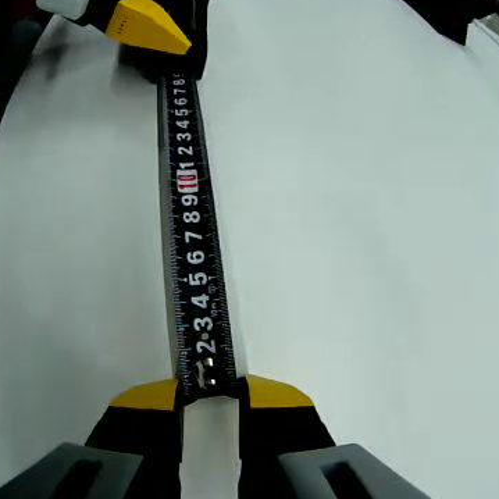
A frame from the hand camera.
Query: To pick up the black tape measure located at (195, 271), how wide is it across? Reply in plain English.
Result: Measured across, the black tape measure located at (195, 271) comes to 2.3 centimetres.
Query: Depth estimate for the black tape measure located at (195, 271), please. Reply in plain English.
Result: The black tape measure located at (195, 271) is at a depth of 12.2 centimetres.
